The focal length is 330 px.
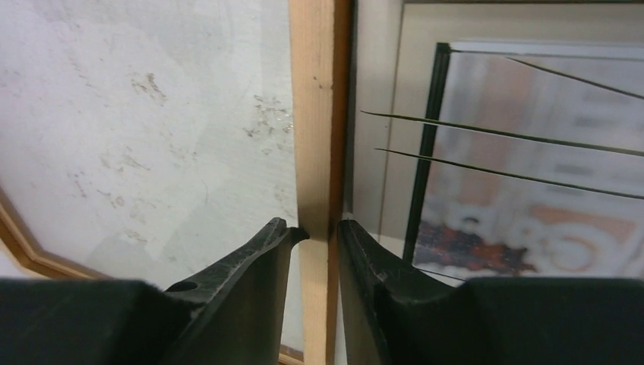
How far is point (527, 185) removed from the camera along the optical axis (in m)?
0.117

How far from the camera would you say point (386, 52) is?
0.110m

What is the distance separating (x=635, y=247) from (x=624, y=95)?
0.058 metres

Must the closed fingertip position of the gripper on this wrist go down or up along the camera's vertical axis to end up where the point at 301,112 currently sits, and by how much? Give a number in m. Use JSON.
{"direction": "up", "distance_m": 0.043}

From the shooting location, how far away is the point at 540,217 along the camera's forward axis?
0.121 metres

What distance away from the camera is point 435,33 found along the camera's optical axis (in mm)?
102

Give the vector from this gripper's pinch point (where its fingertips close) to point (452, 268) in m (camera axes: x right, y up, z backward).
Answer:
(0.064, -0.021, -0.001)

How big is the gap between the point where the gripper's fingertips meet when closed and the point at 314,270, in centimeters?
2.5

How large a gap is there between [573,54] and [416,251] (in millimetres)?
95

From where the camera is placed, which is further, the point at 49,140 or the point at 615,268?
the point at 49,140

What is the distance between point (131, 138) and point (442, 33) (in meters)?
0.171

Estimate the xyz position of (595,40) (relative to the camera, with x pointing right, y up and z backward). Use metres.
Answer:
(0.075, 0.038, -0.088)

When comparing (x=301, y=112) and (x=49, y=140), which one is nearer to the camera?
(x=301, y=112)

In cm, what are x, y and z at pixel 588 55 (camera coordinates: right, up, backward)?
(7.5, 3.5, -9.1)

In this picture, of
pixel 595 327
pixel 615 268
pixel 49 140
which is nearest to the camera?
pixel 595 327

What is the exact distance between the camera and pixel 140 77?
0.160 meters

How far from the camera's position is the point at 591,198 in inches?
4.37

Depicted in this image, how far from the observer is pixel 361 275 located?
81 millimetres

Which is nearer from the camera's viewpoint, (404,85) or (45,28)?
(404,85)

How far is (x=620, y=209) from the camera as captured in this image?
0.110 m

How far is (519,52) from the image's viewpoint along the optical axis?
9.6 cm

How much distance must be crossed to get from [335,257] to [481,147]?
0.266ft

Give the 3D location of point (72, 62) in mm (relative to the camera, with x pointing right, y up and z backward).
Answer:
(-130, 63, -172)

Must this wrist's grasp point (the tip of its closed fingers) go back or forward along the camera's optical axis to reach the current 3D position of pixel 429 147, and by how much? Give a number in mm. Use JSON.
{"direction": "back", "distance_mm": 27}

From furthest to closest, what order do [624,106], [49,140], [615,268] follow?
[49,140], [615,268], [624,106]

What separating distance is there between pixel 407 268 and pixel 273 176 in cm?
9.2

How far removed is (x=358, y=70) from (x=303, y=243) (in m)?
0.078
